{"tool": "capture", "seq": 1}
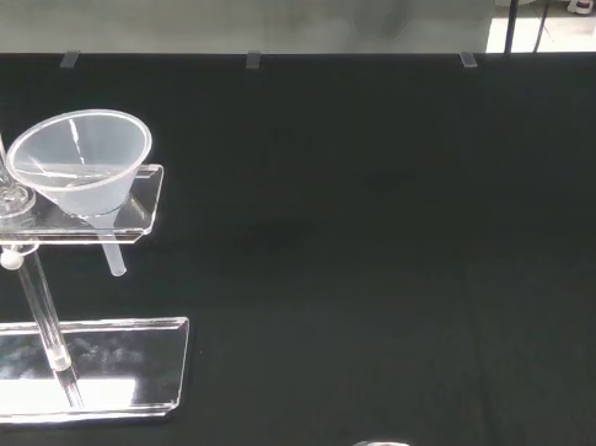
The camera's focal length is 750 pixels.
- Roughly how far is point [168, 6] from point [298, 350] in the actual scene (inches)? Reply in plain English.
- In the real scene, point [168, 6] and point [298, 350] are separated by 33.2 inches, point to point.
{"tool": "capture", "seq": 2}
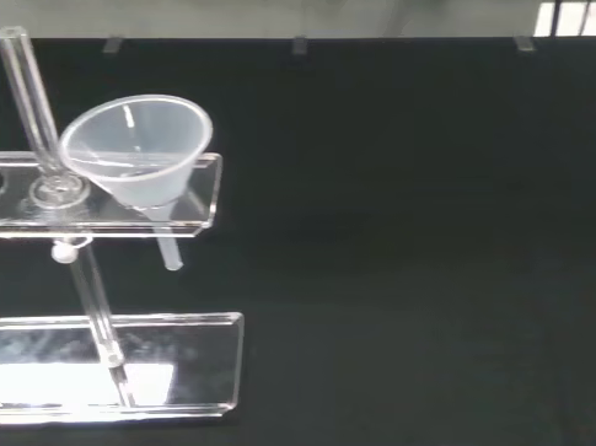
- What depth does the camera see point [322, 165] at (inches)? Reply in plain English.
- Along the camera's viewing axis, point [322, 165] is 31.7 inches out.
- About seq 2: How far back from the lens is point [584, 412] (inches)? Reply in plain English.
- Point [584, 412] lies at roughly 21.9 inches from the camera.
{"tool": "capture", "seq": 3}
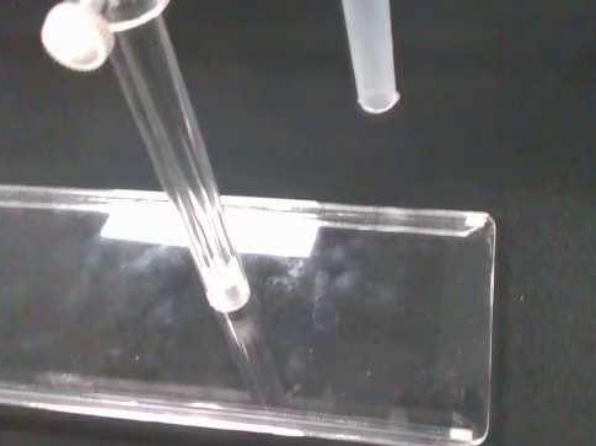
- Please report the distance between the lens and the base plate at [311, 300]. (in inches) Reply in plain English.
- The base plate at [311, 300] has a depth from the camera of 11.3 inches.
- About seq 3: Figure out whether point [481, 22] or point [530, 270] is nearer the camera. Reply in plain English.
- Of point [481, 22] and point [530, 270], the one nearer the lens is point [530, 270].
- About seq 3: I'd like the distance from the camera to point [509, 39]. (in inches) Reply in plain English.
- Point [509, 39] has a depth from the camera of 14.7 inches.
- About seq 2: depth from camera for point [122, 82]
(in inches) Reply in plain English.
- In camera coordinates, point [122, 82] has a depth of 37.3 inches.
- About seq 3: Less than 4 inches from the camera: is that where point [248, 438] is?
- no
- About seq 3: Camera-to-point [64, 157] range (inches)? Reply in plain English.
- The distance from the camera to point [64, 157] is 14.1 inches.
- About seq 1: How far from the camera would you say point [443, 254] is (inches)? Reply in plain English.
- The picture puts point [443, 254] at a depth of 29.0 inches.
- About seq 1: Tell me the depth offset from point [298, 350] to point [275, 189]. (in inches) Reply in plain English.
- The difference in camera distance, point [275, 189] minus point [298, 350], is 7.1 inches.
